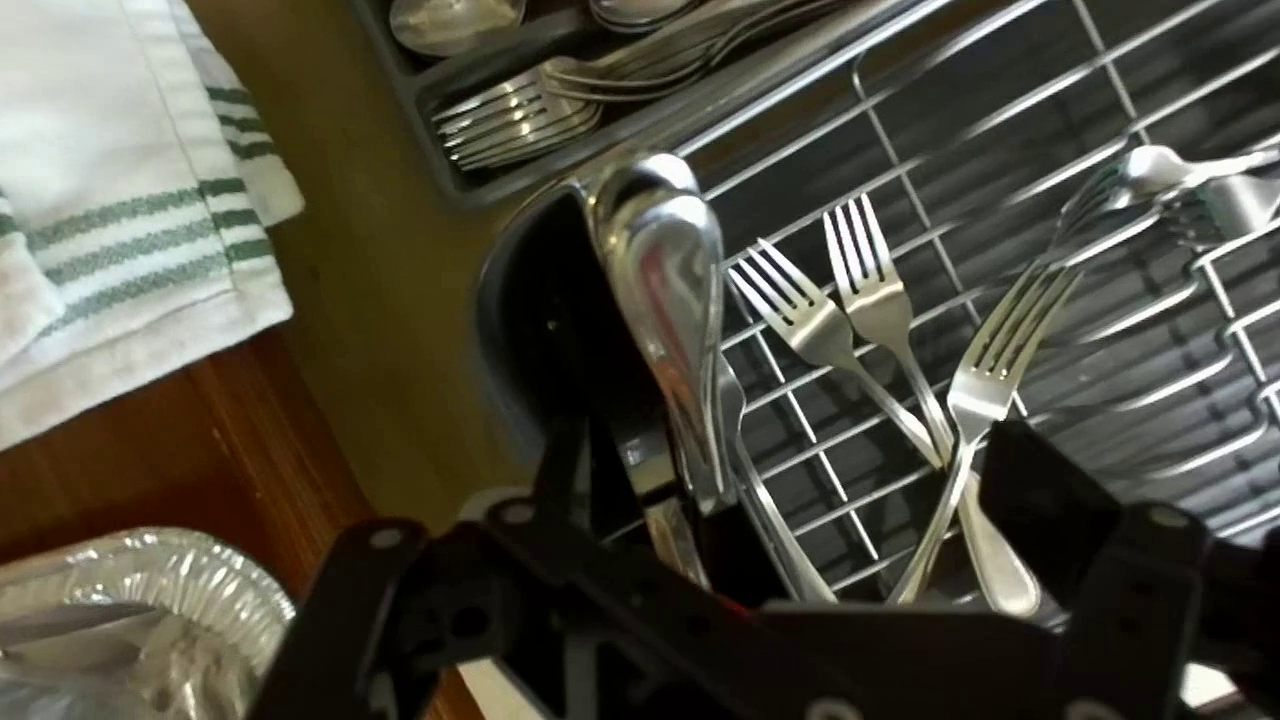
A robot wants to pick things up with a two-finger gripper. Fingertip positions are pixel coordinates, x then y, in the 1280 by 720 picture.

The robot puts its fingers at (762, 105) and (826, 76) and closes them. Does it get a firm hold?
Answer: No

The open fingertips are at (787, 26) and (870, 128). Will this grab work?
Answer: Yes

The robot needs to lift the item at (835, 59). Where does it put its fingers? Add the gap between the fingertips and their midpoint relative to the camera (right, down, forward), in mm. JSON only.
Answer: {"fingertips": [[782, 58], [805, 123]], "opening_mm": 28, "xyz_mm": [61, -113, 305]}

